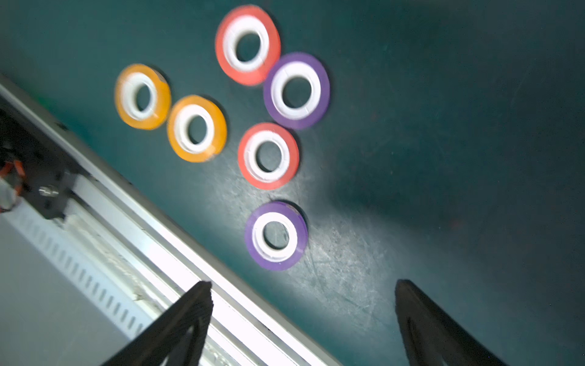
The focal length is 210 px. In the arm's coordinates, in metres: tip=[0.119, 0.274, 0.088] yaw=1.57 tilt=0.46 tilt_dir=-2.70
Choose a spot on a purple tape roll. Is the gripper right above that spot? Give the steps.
Purple tape roll: pixel (295, 65)
Spot straight below the gripper: (322, 239)
Offset right in the image ≈ -0.023 m
Offset up in the image ≈ 0.135 m
Image right, in the arm's axes = (cos(yaw), sin(yaw)) = (cos(1.57), sin(1.57)) = (0.001, 1.000)
Image up, in the arm's axes = (-sin(yaw), cos(yaw)) = (-1.000, 0.001)
Move = offset right × image right + offset up × image up = -0.023 × (0.001, 1.000) + 0.135 × (-1.000, 0.001) = (-0.135, -0.023) m
New position = tip + move = (0.119, 0.274) + (-0.135, -0.023) = (-0.016, 0.251) m
Length of the move = √((-0.135)² + (-0.023)²) = 0.137 m
Lined up (within 0.02 m)? 0.137 ≥ 0.02, so no
